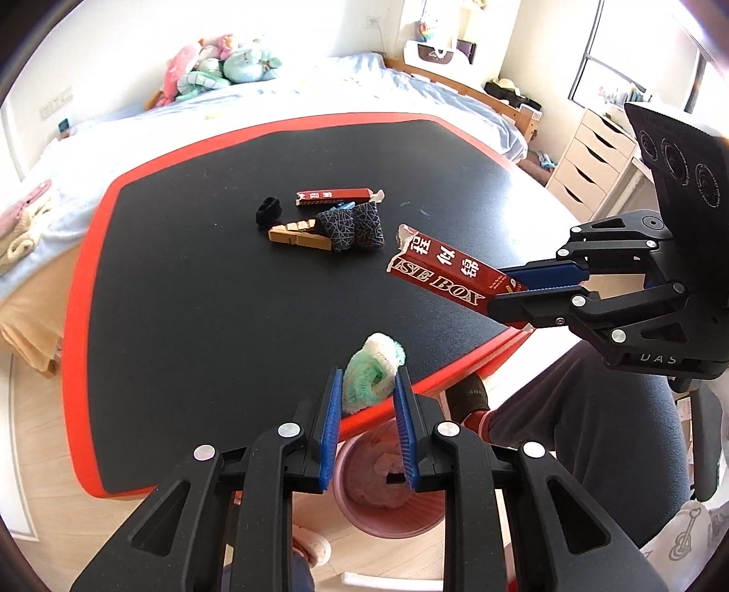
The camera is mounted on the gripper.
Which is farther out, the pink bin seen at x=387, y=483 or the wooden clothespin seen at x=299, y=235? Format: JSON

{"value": "pink bin"}

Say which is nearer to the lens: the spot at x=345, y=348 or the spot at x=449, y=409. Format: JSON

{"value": "spot at x=345, y=348"}

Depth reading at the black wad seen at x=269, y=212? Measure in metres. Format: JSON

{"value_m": 0.250}

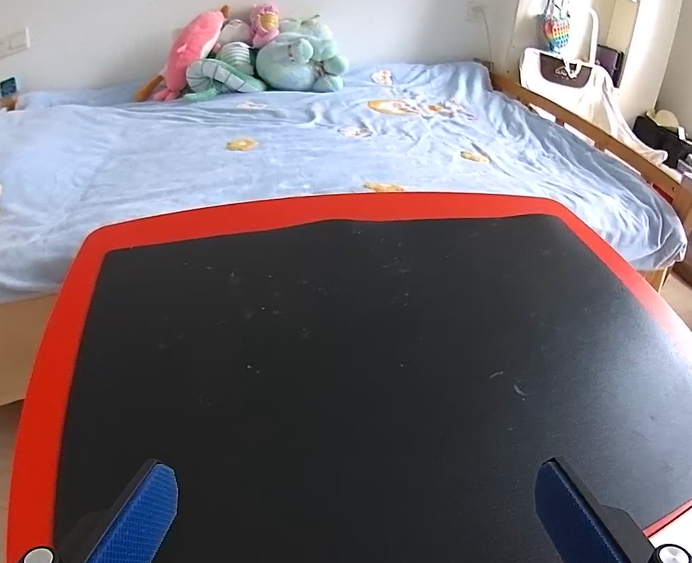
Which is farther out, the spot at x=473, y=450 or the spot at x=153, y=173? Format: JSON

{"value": "spot at x=153, y=173"}

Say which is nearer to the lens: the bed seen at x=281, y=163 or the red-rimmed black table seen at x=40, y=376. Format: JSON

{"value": "red-rimmed black table"}

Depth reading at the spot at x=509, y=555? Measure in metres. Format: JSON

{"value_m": 0.233}

